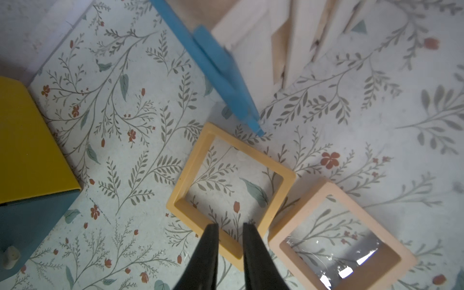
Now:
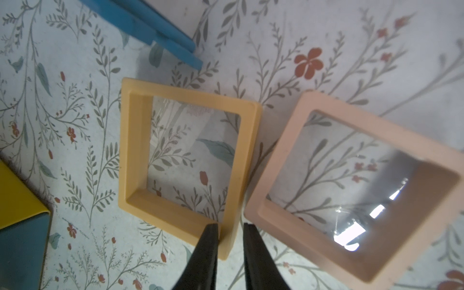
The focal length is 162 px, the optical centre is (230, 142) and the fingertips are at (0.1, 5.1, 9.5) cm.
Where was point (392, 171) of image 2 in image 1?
[366, 243]
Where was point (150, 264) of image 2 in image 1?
[164, 262]
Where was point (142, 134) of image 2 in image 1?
[200, 159]
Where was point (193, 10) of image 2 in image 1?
[265, 97]
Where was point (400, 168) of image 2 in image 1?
[371, 242]
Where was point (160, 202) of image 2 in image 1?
[197, 214]
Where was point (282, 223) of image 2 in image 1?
[291, 257]
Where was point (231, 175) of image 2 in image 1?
[265, 215]
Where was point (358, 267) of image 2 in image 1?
out of view
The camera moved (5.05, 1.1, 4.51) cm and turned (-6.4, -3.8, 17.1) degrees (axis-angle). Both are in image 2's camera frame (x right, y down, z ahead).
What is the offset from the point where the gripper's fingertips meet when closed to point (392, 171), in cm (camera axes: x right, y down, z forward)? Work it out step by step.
Same point in image 1: (366, 243)
Lens distortion: small
Without the rotation = (366, 243) rotated by (6.4, 3.8, -17.1) degrees = (400, 180)
Parallax in y = 180 - 171 = 9 px, too small to triangulate
Depth by eye ~ 8.1 cm
Right of the camera = (x - centre x) * depth / focal length = (392 - 230) * 8.1 / 162 = 8.1 cm
Down from the camera = (y - centre y) * depth / focal length = (171 - 142) * 8.1 / 162 = 1.4 cm
Offset = (right, down, depth) - fingertips = (8.1, 1.4, 8.1) - (0.1, 5.1, 9.5) = (8.0, -3.7, -1.4) cm
Would the fingertips close on that exact spot? no
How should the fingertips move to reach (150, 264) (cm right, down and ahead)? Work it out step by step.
Same point in image 1: (164, 262)
Lens distortion: small
Without the rotation = (164, 262) rotated by (6.4, 3.8, -17.1) degrees = (212, 245)
Parallax in x = 212 - 150 = 62 px
Pixels from centre = 212 - 230 = -18 px
Depth = (focal length * move right - pixels from centre * move ahead) / parallax = (162 * 5.05 - (-18) * 4.51) / 62 = (818.1 - (-81.18)) / 62 = 899.28 / 62 = 14.5 cm
Right of the camera ~ -7.1 cm
Down from the camera ~ 10.2 cm
Offset = (right, down, depth) - fingertips = (-7.1, 10.2, 14.5) - (0.1, 5.1, 9.5) = (-7.2, 5.1, 5.0) cm
Would the fingertips close on that exact spot? no
